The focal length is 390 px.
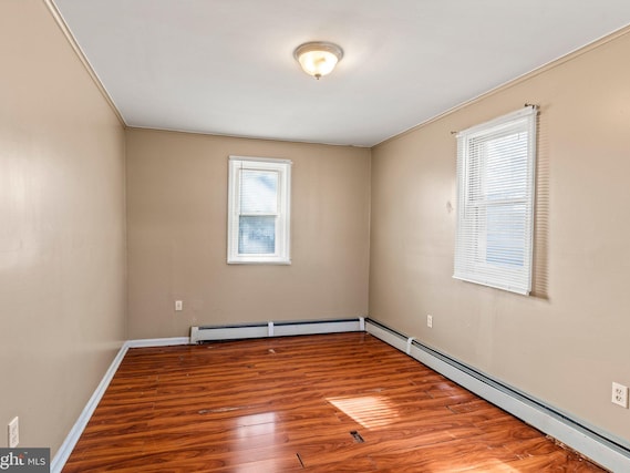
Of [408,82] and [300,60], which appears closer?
[300,60]

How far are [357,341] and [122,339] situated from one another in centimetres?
257

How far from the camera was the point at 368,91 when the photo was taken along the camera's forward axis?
308cm

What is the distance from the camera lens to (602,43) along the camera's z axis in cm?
219

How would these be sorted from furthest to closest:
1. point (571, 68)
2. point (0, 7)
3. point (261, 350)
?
point (261, 350) → point (571, 68) → point (0, 7)

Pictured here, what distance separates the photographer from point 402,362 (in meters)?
3.88

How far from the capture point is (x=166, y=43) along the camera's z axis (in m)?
2.37

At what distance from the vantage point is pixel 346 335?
491 cm

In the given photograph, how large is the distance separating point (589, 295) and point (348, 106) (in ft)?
7.75

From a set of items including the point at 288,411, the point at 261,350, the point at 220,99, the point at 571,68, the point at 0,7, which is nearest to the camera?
the point at 0,7

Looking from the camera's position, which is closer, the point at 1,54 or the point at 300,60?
the point at 1,54

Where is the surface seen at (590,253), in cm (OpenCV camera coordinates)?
(166, 10, 228)

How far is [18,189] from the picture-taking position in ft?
5.37

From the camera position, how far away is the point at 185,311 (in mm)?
4518

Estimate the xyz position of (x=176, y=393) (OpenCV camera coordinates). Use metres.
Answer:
(-1.10, 1.25, 3.13)

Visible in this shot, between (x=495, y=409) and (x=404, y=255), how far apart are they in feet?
6.16

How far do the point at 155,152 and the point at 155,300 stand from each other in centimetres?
166

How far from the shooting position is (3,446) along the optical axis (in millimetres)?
1541

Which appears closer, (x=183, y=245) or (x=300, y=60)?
(x=300, y=60)

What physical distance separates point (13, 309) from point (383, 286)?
3846 millimetres

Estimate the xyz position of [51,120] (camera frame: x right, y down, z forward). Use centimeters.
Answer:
(-131, -58, 197)

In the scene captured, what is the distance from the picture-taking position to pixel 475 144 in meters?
3.25

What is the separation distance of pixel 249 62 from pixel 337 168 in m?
2.56
